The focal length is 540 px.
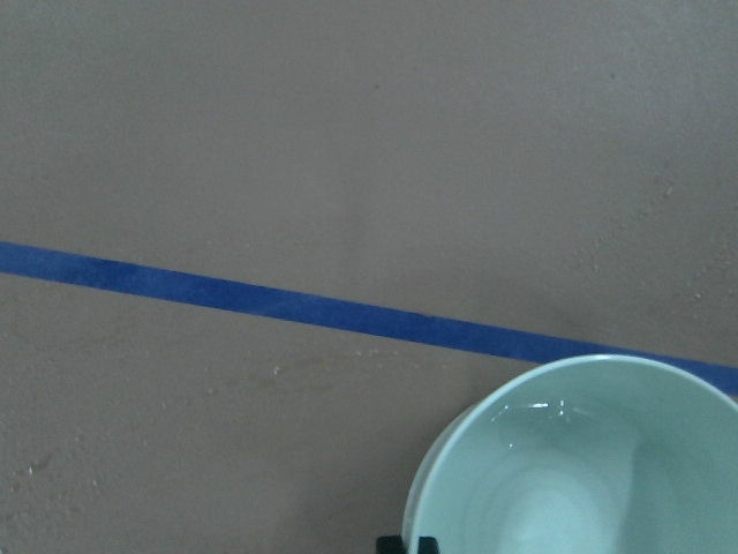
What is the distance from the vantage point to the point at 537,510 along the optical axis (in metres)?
0.182

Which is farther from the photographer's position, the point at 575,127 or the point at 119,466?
the point at 575,127

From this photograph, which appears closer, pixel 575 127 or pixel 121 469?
pixel 121 469

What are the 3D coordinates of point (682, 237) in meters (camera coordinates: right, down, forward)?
(0.115, -0.015, 0.196)

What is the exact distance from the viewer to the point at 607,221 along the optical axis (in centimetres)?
19.4

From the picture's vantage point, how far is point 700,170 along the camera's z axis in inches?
7.81

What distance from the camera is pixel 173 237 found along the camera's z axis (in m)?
0.180

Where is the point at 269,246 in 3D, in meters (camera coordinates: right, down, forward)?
(-0.034, -0.011, 0.182)

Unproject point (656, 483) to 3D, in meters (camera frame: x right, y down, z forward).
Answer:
(0.097, 0.068, 0.179)

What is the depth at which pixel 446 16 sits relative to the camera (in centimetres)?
19.3

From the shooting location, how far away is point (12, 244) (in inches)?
6.89

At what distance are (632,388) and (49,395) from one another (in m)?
0.188

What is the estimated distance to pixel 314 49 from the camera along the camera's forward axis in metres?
0.188

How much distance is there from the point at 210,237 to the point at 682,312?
0.170 metres

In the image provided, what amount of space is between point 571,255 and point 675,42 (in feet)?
0.301

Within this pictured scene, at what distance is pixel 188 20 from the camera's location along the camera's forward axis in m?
0.185

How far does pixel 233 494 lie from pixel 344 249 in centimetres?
8.9

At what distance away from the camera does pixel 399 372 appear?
18.4 centimetres

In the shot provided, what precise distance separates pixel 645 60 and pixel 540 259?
0.282ft

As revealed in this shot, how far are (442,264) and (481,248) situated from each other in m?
0.015
